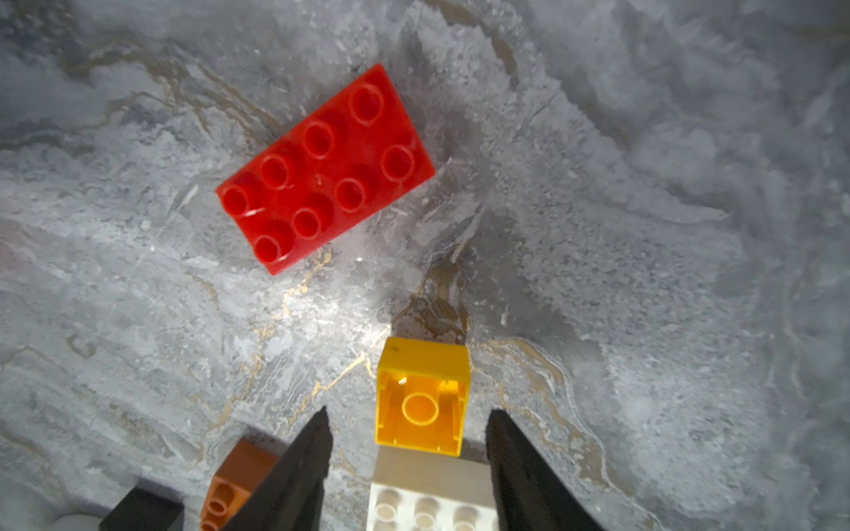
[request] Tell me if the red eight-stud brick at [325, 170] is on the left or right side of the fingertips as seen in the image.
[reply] left
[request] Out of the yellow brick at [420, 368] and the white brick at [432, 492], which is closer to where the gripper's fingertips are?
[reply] the yellow brick
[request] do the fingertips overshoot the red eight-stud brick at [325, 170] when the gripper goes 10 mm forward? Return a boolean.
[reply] false
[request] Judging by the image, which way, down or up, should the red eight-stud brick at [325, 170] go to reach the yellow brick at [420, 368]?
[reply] down
